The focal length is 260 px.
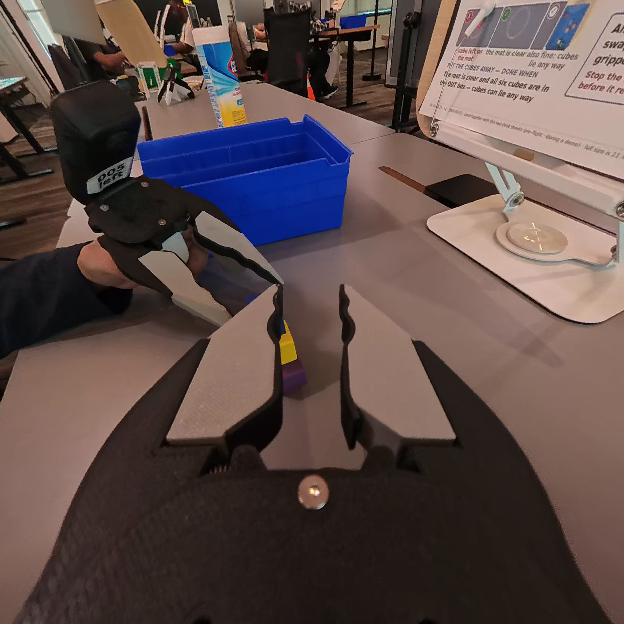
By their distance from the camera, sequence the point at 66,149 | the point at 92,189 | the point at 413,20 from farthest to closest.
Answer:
the point at 413,20
the point at 92,189
the point at 66,149

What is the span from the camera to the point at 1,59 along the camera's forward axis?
4089mm

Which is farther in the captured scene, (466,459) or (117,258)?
(117,258)

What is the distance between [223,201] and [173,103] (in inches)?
49.19

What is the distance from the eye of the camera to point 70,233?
0.45m

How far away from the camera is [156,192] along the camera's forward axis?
0.769ft

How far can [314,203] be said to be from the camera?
347mm

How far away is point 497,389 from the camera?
214mm

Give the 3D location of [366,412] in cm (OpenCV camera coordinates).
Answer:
(1.4, 2.6, 6.9)

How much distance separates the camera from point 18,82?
2.81 meters

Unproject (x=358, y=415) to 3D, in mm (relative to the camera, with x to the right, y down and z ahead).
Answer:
(12, 27, 69)

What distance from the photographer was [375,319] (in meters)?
0.10

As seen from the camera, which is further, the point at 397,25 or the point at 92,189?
the point at 397,25

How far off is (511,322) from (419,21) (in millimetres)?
958

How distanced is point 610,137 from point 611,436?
0.20m

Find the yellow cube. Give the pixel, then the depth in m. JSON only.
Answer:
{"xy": [287, 347], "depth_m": 0.203}

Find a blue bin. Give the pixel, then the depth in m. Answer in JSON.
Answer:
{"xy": [263, 202], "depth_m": 0.325}

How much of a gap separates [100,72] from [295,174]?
11.941 feet

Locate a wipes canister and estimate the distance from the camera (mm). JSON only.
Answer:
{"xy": [221, 77], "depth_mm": 656}

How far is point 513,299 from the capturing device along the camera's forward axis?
0.27 m
